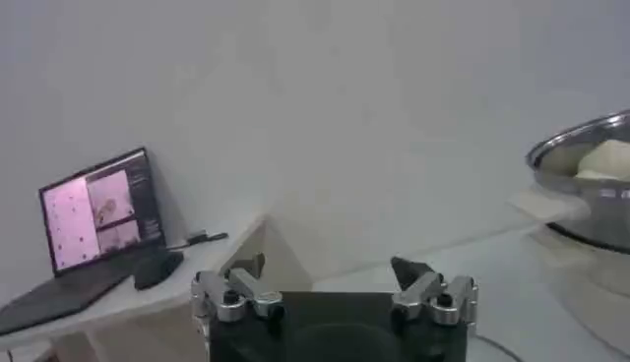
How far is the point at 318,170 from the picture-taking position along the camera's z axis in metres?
0.753

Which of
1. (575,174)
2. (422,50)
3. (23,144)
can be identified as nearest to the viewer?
(575,174)

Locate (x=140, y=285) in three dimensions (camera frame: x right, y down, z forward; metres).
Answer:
(-0.290, 0.175, 0.542)

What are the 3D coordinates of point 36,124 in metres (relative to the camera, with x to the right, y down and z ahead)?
(-0.750, -0.155, 0.876)

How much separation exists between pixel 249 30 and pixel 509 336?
737 millimetres

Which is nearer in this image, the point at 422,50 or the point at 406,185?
the point at 422,50

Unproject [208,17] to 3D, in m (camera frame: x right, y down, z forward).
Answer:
(-0.236, -0.370, 0.727)

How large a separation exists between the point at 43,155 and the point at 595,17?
1307 mm

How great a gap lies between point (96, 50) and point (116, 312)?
651 millimetres

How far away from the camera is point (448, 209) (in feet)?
2.346

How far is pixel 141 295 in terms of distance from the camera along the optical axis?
518 mm

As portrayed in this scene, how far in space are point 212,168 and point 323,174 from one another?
0.913ft

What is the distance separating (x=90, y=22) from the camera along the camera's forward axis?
0.785m

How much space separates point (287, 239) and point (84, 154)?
0.596 meters

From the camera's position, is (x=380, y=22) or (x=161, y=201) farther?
(x=161, y=201)

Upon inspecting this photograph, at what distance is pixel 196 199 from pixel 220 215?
77 mm

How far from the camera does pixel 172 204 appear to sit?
2.765 ft

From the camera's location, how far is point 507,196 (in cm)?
68.3

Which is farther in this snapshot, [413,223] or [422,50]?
[413,223]

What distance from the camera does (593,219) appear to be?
0.322m

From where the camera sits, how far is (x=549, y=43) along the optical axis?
1.981 feet

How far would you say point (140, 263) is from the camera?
22.56 inches

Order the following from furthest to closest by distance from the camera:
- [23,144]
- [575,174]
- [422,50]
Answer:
1. [23,144]
2. [422,50]
3. [575,174]
